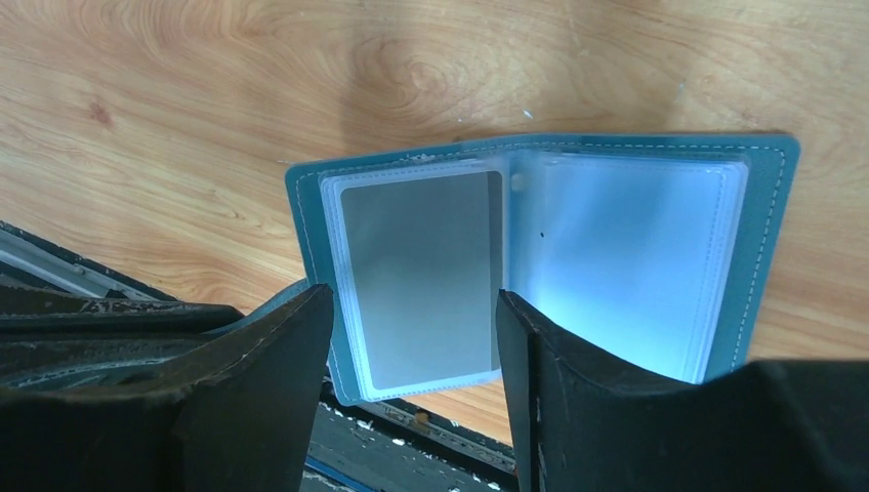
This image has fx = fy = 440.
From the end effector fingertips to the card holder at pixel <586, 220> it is 6.3 cm.
